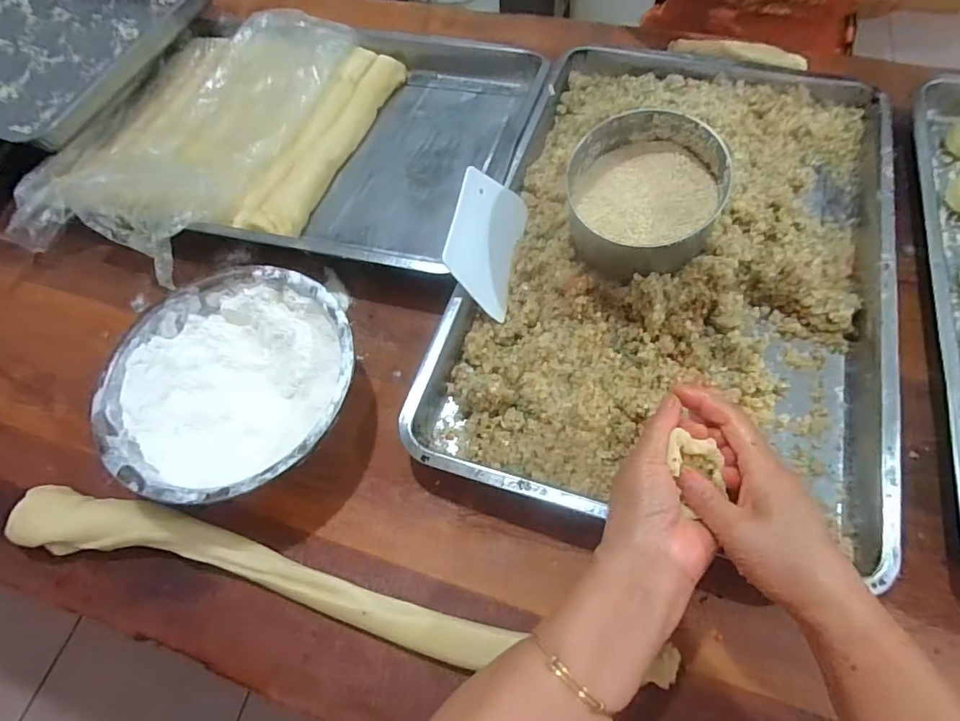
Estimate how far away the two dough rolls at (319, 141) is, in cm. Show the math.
Edge pixels: (382, 54), (261, 232)
Actual span ≈ 27.8 cm
Span in the image = sqrt((382 - 261)^2 + (232 - 54)^2) = 215 px
Focal length ≈ 520 px
Distance from the camera = focal length * actual span / span in the image = 520 * 27.8 / 215 = 67.2 cm
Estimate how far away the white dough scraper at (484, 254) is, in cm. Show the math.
Edge pixels: (470, 166), (502, 322)
Actual span ≈ 16.3 cm
Span in the image = sqrt((502 - 470)^2 + (322 - 166)^2) = 159 px
Distance from the camera = focal length * actual span / span in the image = 520 * 16.3 / 159 = 53.3 cm
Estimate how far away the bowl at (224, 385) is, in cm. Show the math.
Edge pixels: (99, 380), (352, 380)
Actual span ≈ 23.6 cm
Span in the image = 352 - 99 = 253 px
Distance from the camera = focal length * actual span / span in the image = 520 * 23.6 / 253 = 48.5 cm
